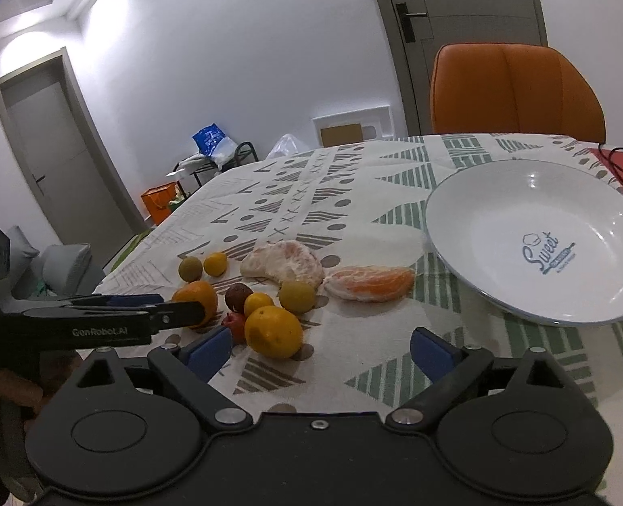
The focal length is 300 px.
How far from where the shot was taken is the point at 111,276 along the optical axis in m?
0.387

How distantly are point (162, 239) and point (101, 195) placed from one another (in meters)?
2.520

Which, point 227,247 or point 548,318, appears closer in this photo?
point 548,318

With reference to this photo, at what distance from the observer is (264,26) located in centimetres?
135.1

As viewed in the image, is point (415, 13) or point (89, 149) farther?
point (89, 149)

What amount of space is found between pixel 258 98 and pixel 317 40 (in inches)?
20.51

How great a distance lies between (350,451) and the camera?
4.7 cm

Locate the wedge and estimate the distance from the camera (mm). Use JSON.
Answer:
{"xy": [370, 281], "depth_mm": 207}

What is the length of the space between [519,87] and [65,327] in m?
0.864

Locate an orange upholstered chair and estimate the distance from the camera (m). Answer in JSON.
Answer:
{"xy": [513, 88], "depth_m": 0.523}

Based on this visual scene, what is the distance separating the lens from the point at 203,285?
0.787ft

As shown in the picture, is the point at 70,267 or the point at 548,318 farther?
the point at 70,267

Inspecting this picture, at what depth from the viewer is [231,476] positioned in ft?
0.129

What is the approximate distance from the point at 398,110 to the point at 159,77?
1671mm

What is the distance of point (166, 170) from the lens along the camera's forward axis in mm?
2249

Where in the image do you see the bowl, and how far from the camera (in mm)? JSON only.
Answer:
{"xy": [473, 217], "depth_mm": 237}

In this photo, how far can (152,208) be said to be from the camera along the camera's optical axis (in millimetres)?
2411

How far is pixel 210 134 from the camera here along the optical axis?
1.792m

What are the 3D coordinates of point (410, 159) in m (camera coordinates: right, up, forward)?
(0.133, 0.128, 0.381)

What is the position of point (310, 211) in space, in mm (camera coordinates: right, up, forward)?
(-2, 48, 343)
